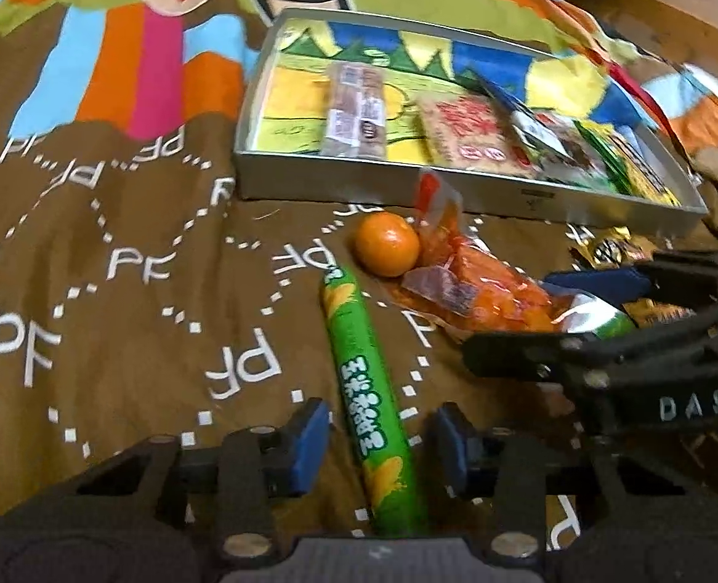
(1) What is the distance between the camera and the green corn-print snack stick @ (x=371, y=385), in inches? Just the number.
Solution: 6.2
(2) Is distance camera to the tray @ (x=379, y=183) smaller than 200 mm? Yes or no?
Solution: No
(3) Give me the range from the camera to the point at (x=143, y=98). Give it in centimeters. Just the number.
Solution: 28.1
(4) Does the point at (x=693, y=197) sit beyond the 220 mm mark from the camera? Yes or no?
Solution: Yes
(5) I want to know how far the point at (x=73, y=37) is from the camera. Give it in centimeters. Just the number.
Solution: 29.7
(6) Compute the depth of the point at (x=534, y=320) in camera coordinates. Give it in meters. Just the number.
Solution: 0.187
